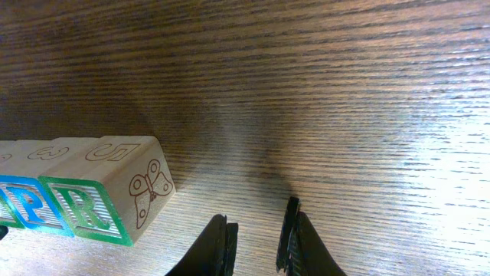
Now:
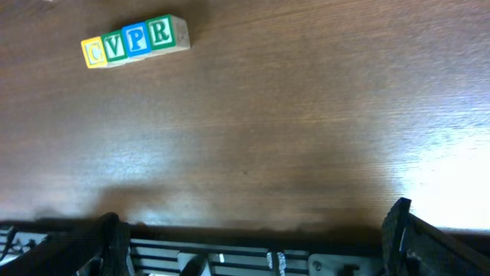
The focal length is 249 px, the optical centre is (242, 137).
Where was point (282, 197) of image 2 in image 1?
out of view
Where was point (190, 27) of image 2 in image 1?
[169, 155]
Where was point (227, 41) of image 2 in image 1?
[267, 203]
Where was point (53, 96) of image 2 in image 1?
out of view
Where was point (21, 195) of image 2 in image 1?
out of view
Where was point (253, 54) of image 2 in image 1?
[337, 242]
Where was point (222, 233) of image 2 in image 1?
out of view
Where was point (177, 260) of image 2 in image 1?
out of view
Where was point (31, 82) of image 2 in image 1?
out of view
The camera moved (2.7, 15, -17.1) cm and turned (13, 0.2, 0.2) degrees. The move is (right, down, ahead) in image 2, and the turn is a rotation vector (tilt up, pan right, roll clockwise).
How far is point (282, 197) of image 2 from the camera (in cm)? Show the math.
Same point in image 1: out of view, so can't triangulate
Estimated depth ≈ 29.4 cm
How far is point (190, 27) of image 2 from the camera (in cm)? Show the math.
Same point in image 1: (169, 155)
Lens distortion: small
With the camera's turn undone = (169, 155) rotated by (-13, -0.2, -0.2) degrees = (165, 214)
Disparity in y = 214 - 27 = 187 px
Pixels from centre = 214 - 137 = 77 px
Depth = (focal length * move down - pixels from centre * move ahead) / disparity = (249 * 15 - 77 * (-17.1)) / 187 = (3735 - (-1316.7)) / 187 = 5051.7 / 187 = 27.0 cm
